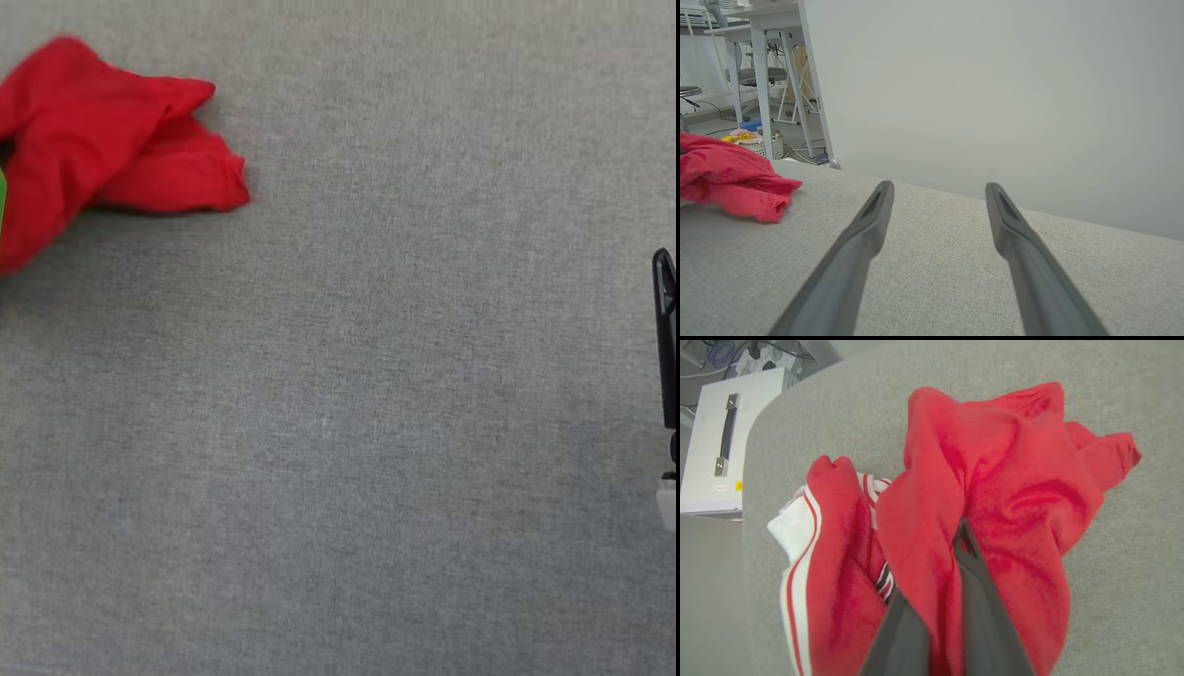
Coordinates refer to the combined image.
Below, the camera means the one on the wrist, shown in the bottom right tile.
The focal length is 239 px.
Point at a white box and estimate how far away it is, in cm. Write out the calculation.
Position in the image: (717, 442)
Edges: (696, 514), (751, 373)
Apparent size = sqrt((751 - 696)^2 + (514 - 373)^2) = 151 px
Actual size: about 34.6 cm
Depth = focal length * actual size / apparent size = 239 * 34.6 / 151 = 54.8 cm
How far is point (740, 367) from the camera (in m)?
0.743
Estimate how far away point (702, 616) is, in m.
0.685
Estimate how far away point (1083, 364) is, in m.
0.196
